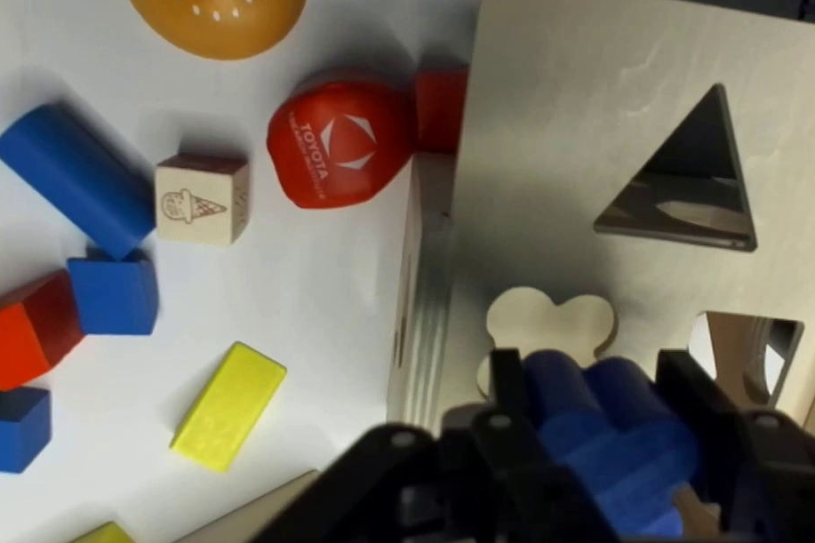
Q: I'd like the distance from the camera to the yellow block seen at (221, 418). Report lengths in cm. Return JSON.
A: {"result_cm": 31.4}
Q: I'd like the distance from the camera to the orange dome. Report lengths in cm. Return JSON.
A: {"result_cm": 24.7}
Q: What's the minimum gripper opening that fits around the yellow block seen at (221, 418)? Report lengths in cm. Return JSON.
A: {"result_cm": 2.9}
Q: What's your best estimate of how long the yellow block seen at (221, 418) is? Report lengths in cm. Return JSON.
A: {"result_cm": 5.9}
